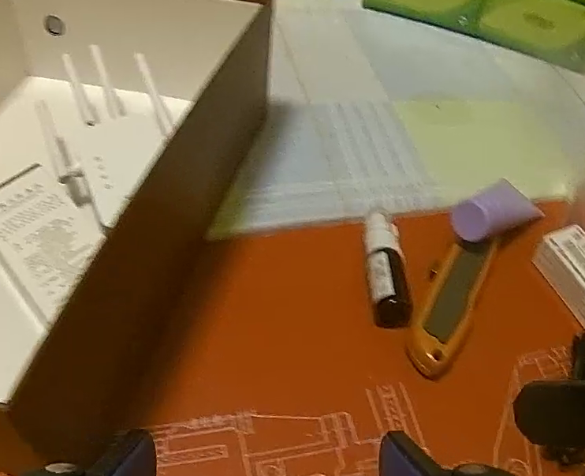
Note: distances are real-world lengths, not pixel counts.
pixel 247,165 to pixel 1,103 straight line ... 242 mm
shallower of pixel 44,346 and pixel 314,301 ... Pixel 44,346
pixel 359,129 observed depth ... 487 mm
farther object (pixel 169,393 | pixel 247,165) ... Pixel 247,165
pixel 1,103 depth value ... 481 mm
